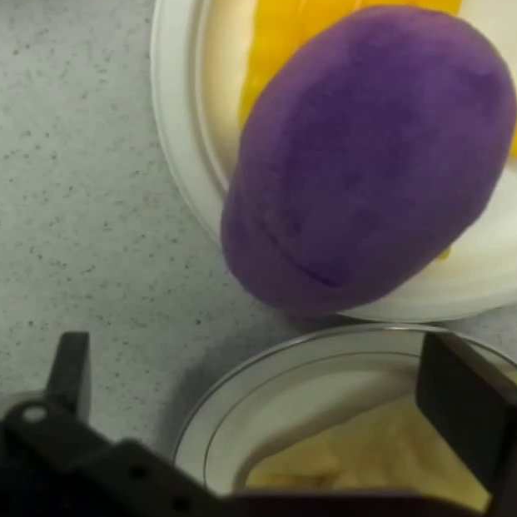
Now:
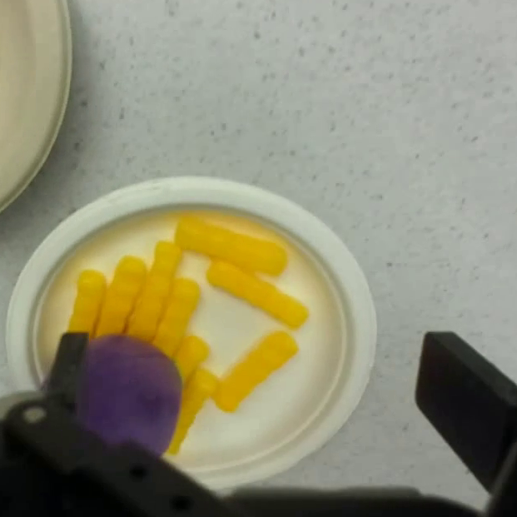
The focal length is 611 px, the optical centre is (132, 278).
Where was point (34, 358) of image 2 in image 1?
[201, 132]
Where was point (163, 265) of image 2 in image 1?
out of view
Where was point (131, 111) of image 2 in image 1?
out of view
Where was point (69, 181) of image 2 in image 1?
out of view
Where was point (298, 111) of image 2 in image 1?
out of view
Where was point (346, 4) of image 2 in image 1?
out of view
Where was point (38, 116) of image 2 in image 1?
out of view
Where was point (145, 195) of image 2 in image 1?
out of view
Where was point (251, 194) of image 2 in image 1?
out of view
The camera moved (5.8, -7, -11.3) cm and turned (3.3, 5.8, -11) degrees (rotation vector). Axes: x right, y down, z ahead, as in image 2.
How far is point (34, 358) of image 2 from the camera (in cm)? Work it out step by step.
In image 1: (201, 132)
Lens distortion: small
Corrected for the turn = (201, 132) rotated by (-3.3, -5.8, 11) degrees = (161, 179)
Parallax in y = 179 - 358 = -179 px
Pixels from centre = 179 - 278 = -99 px
Depth = (focal length * move down - pixels from centre * move ahead) / parallax = (611 * (-7) - (-99) * (-11.3)) / (-179) = (-4277 - 1118.7) / (-179) = -5395.7 / (-179) = 30.1 cm
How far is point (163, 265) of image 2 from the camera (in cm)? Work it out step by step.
In image 1: out of view, so can't triangulate
Estimated depth: about 28.1 cm
